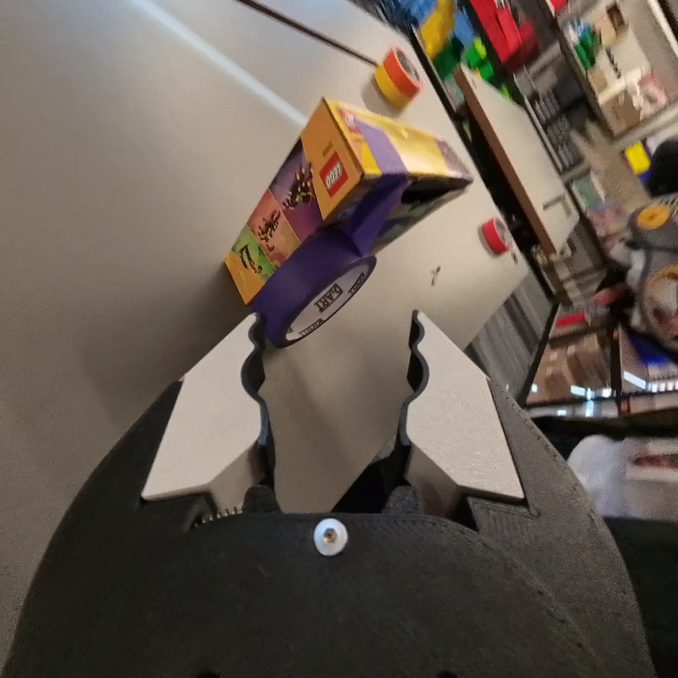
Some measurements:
farther from camera: the yellow cardboard box @ 330,190 than the spot at pixel 618,2?
Options: No | Yes
No
Is the spot at pixel 449,460 further back in the scene than the spot at pixel 9,532?
Options: Yes | No
No
Tell me the depth offset from the spot at pixel 554,515 to the spot at pixel 456,170.
Options: 29 cm | 14 cm
14 cm
Please report the distance between the lens and the spot at pixel 661,374.
Options: 87 cm | 184 cm
184 cm
What's the straight distance from the yellow cardboard box @ 330,190 over to the spot at pixel 456,170?
Options: 11 cm | 23 cm | 48 cm
11 cm
